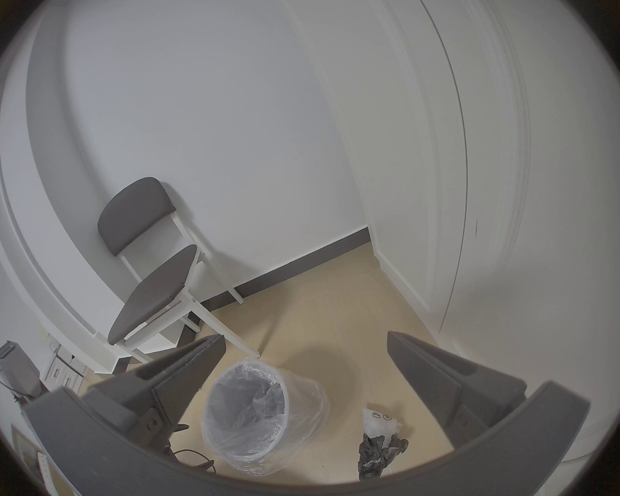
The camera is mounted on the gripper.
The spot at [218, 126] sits 52.9 centimeters from the camera.
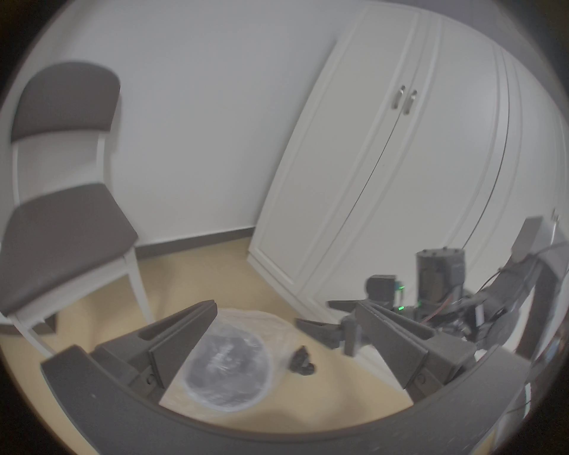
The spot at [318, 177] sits 58.9 centimeters from the camera.
